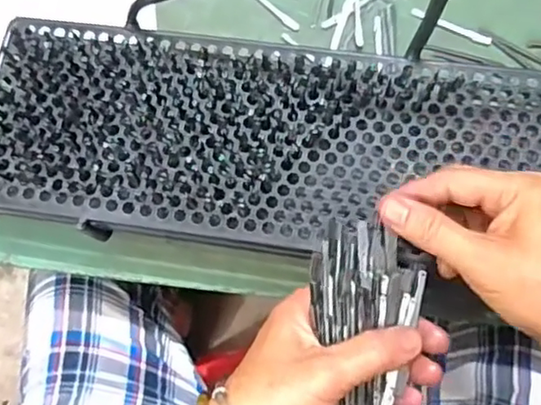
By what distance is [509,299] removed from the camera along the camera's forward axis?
0.29 m

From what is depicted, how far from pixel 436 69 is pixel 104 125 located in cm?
23.3

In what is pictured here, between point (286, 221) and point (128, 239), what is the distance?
0.467 feet

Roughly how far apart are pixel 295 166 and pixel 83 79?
0.539 feet

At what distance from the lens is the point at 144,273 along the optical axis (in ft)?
1.49

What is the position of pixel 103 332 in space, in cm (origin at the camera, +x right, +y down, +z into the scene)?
(-14.4, 10.8, 51.8)

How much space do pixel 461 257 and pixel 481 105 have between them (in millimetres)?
140

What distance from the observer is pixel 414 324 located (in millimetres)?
337

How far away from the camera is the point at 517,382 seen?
0.49 metres

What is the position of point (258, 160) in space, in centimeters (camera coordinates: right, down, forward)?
(-0.9, -3.0, 39.6)

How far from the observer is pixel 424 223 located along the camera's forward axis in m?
0.32

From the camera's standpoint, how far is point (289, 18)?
492 millimetres

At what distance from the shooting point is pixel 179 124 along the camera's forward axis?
1.317 feet

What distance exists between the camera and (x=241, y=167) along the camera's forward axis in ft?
1.30

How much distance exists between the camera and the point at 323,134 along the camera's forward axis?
398 mm

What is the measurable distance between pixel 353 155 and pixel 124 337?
0.27 metres

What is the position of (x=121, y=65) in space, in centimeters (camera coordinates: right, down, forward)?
(-10.8, -10.0, 41.2)

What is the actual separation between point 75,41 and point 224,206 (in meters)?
0.17
